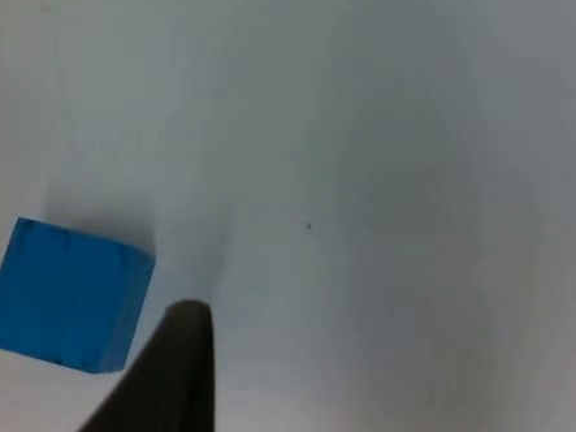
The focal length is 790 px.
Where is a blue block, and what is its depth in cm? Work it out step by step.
Pixel: (70, 289)
Edges: (47, 361), (85, 235)
Size in pixels = sqrt((85 - 47)^2 + (361 - 235)^2) = 132 px
True size: about 4.8 cm
Depth = focal length * true size / size in pixels = 790 * 4.8 / 132 = 28.7 cm
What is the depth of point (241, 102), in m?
0.365
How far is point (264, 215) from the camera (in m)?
0.350
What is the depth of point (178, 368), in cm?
9.5
